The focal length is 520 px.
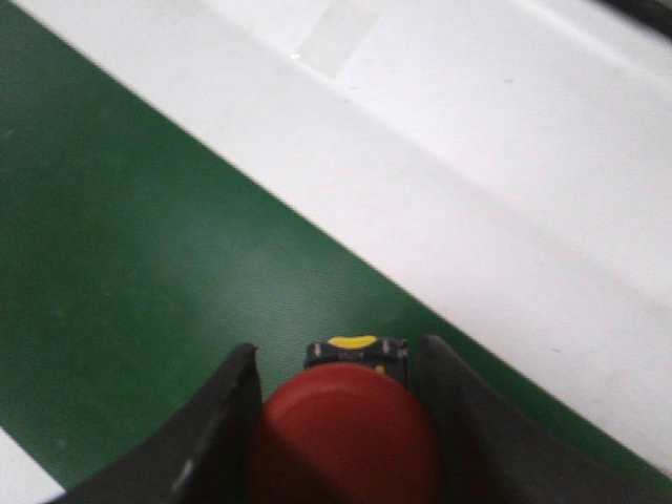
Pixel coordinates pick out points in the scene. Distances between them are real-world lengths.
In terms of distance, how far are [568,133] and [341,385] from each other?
0.782ft

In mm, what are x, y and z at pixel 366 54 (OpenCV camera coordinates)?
(20, -110, 308)

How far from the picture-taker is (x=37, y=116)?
0.819 ft

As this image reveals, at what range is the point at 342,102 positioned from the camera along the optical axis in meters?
0.304

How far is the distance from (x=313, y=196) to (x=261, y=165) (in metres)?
0.037

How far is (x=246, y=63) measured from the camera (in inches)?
12.42

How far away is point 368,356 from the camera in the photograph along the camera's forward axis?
0.116 metres

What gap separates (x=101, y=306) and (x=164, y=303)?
29 millimetres

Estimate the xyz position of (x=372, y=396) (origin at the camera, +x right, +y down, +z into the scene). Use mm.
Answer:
(8, 31, 102)

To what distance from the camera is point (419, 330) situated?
20.7cm

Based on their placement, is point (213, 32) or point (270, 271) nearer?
point (270, 271)

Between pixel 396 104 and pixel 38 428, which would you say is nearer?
pixel 38 428

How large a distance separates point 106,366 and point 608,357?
23.8 cm

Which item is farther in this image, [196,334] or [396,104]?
[396,104]

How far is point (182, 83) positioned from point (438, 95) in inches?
6.08

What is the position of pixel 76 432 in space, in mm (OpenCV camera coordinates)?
(-109, 81, 221)

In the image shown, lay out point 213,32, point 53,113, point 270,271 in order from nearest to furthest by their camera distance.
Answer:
1. point 270,271
2. point 53,113
3. point 213,32

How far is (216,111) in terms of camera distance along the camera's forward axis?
31.2cm

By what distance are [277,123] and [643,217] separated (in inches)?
8.10

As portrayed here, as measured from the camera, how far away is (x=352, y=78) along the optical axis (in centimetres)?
30.6

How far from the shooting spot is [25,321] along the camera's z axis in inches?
9.16

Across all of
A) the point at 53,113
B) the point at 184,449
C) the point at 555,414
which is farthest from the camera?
the point at 53,113

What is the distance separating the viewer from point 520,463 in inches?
2.64
